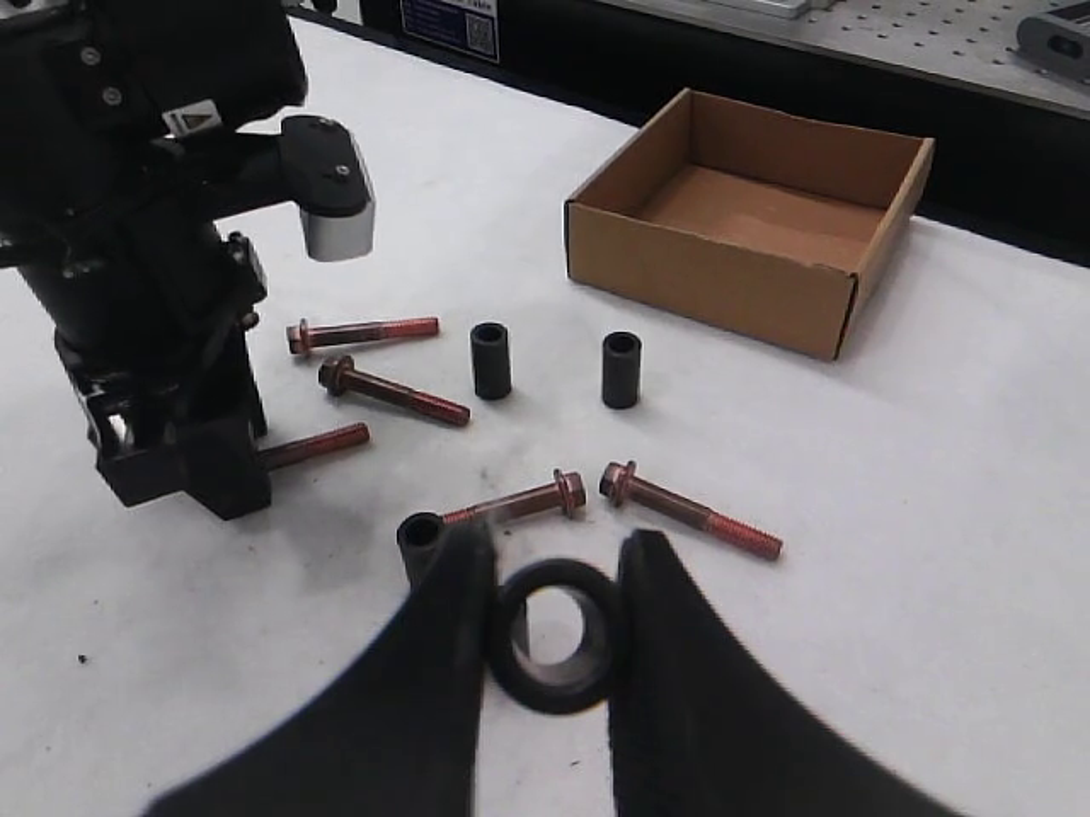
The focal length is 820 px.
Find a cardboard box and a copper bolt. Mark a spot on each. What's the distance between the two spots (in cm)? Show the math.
Cardboard box: at (751, 220), depth ≈ 48.3 cm
Copper bolt: at (619, 484), depth ≈ 32.5 cm
Difference across the image ≈ 16.0 cm
Depth difference = 48.3 - 32.5 = 15.8 cm
Total distance = √(difference across the image² + depth difference²) = √(16.0² + 15.8²) = 22.5 cm
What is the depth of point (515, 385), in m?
0.38
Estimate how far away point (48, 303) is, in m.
0.27
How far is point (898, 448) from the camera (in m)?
0.35
